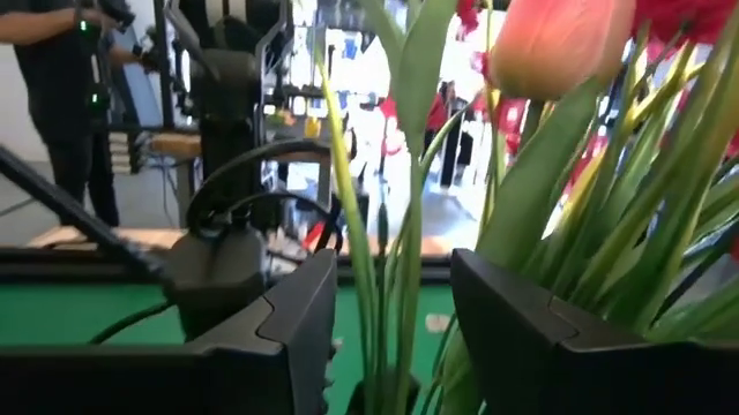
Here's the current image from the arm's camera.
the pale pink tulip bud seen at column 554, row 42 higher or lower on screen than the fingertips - higher
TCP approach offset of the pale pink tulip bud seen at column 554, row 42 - 1.0 centimeters
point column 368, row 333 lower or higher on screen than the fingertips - lower
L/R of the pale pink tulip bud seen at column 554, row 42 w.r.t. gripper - right
